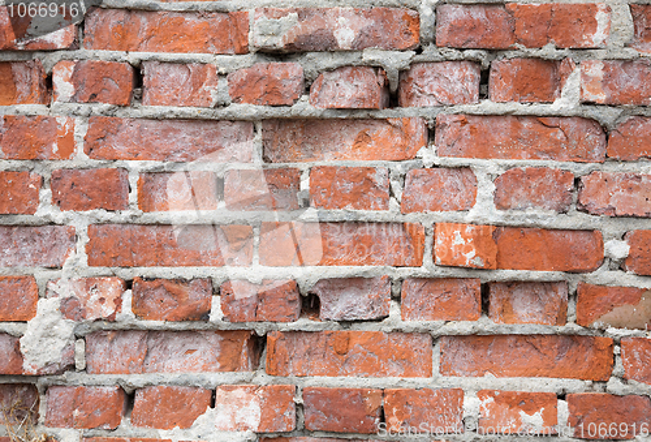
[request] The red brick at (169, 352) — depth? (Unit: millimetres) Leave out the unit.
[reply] 755
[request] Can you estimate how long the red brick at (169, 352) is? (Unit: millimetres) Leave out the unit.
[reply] 250
